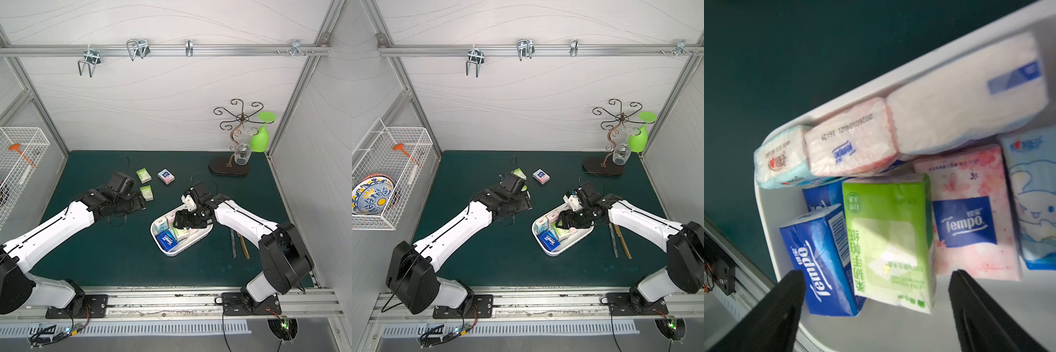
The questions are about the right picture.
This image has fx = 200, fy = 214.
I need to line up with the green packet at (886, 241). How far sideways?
right by 0.6 centimetres

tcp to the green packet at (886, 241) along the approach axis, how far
~2.7 centimetres

